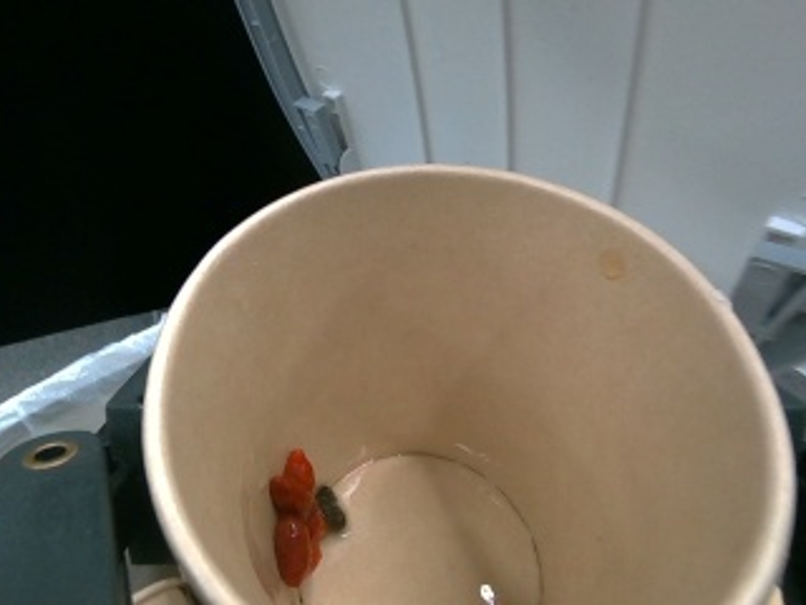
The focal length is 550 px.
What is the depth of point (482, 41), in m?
0.143
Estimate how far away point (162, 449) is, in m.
0.062
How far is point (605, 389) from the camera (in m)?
0.095
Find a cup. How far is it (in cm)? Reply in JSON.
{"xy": [550, 379], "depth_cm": 11.2}
